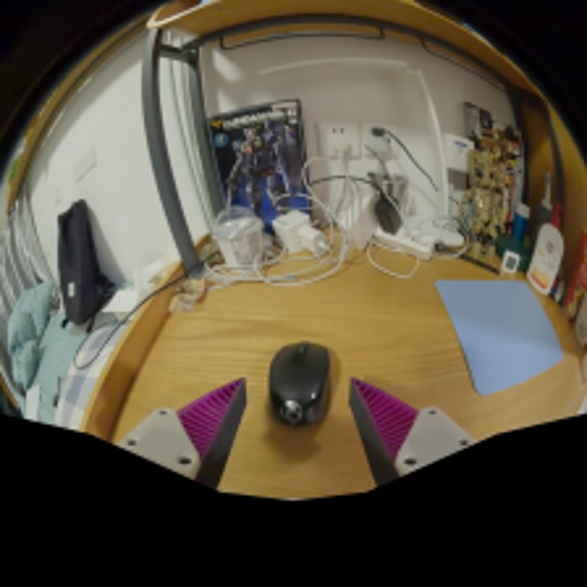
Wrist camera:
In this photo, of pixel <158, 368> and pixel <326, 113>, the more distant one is pixel <326, 113>.
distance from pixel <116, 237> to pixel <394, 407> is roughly 93.5 cm
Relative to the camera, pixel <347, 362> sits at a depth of 24.6 cm.
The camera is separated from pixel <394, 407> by 10.6 cm.
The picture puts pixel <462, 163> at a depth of 34.6 cm.
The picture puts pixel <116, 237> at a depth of 64.1 cm.
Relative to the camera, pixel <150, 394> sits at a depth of 23.5 cm.
